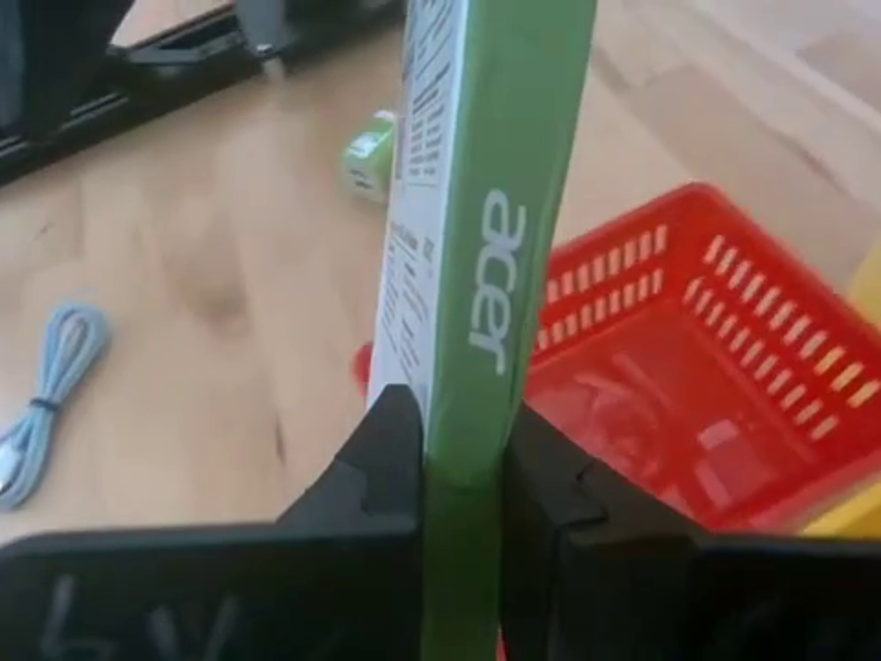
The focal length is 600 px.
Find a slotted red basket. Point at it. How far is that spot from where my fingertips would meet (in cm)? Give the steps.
Where the fingertips would meet: at (448, 433), depth ≈ 10.9 cm
Slotted red basket: at (716, 377), depth ≈ 24.6 cm
Forward = object depth - fingertip depth = 24.6 - 10.9 = 13.7 cm
Right of the fingertips ≈ 12.5 cm
Down from the fingertips ≈ 0.1 cm
Total distance = sqrt(forward^2 + right^2 + down^2) = sqrt(13.7^2 + 12.5^2 + 0.1^2) = 18.5 cm
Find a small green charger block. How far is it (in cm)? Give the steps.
Location: (366, 158)
Edge pixels: (363, 195), (372, 118)
Span in the image = sqrt((372 - 363)^2 + (195 - 118)^2) = 78 px
True span ≈ 4.1 cm
Depth = focal length * true span / span in the image = 600 * 4.1 / 78 = 31.5 cm
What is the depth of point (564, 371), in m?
0.261
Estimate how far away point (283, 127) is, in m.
0.400
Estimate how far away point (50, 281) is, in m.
0.372
